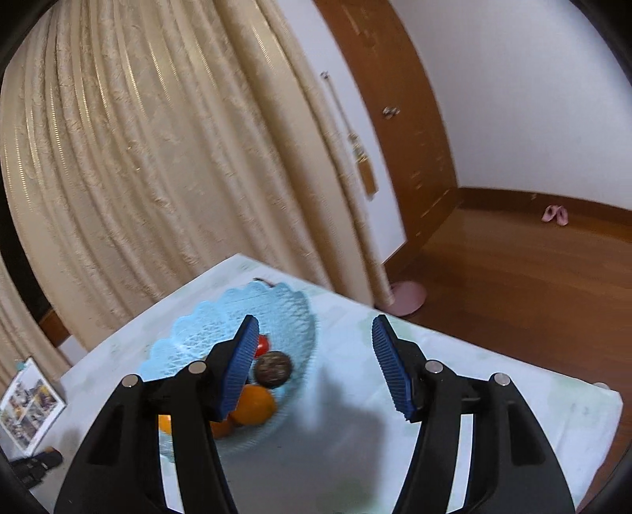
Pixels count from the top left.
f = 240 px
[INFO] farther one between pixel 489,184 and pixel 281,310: pixel 489,184
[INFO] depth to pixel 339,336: 23 cm
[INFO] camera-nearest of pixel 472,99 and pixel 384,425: pixel 384,425
